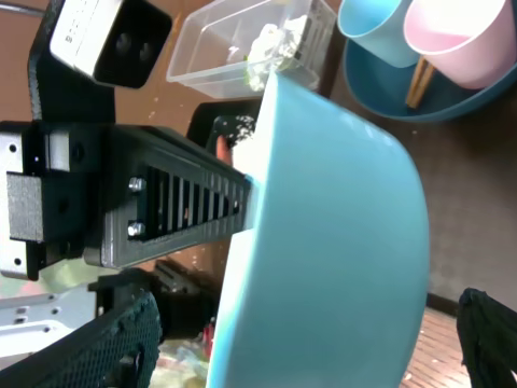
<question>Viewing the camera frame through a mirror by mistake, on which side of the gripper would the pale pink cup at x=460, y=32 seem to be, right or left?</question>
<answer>left</answer>
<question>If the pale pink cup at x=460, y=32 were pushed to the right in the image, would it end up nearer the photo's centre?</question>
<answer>no</answer>
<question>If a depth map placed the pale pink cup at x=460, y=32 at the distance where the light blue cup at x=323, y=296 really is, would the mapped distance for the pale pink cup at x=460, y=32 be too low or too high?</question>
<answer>too low</answer>
